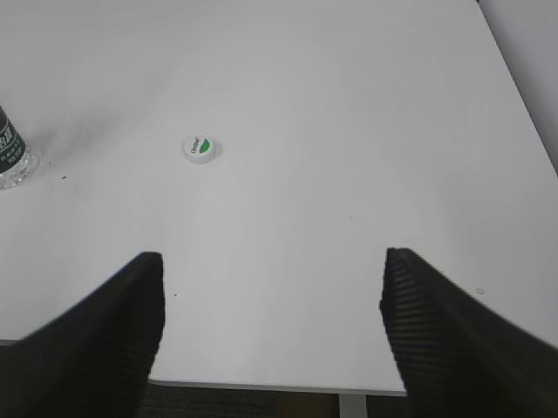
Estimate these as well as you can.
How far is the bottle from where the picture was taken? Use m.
About 0.410 metres.
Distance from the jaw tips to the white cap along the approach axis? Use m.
About 0.323 metres.
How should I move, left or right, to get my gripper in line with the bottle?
Left.
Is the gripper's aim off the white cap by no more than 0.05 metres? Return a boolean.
False
